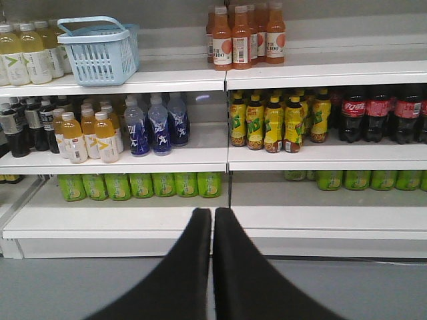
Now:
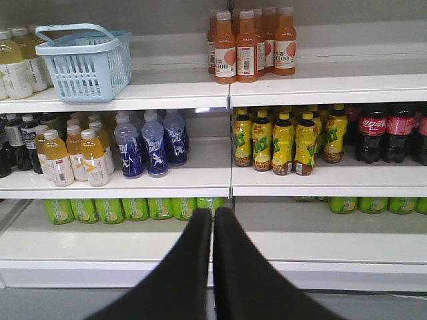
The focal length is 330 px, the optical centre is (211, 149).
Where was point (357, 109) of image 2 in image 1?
[340, 95]
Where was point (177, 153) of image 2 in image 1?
[180, 135]
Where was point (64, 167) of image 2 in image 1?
[79, 146]
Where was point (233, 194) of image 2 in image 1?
[230, 169]
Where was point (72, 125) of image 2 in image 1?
[86, 108]
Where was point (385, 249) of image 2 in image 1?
[366, 219]
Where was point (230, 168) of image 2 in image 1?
[227, 147]
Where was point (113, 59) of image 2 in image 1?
[124, 48]
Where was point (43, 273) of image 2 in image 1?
[59, 243]
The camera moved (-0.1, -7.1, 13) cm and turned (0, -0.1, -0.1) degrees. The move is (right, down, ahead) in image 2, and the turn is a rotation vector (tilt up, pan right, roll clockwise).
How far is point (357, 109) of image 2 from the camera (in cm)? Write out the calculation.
In image 1: (340, 95)
Lens distortion: small
Without the rotation = (340, 95) rotated by (0, 0.1, 0.1) degrees = (341, 95)
Parallax in x = 341 − 357 = -16 px
Pixels from centre = 341 − 211 = 130 px
Depth = (focal length × move right − pixels from centre × move ahead) / parallax = (330 × (-0.1) − 130 × 13) / (-16) = (-33 − 1690) / (-16) = -1723 / (-16) = 107.7 cm
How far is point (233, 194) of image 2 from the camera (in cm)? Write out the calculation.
In image 1: (230, 169)
Lens distortion: small
Without the rotation = (230, 169) rotated by (0, 0.1, 0.1) degrees = (231, 169)
Parallax in y = 169 − 194 = -25 px
Pixels from centre = 169 − 149 = 20 px
Depth = (focal length × move down − pixels from centre × move ahead) / parallax = (330 × (-7.1) − 20 × 13) / (-25) = (-2343 − 260) / (-25) = -2603 / (-25) = 104.1 cm
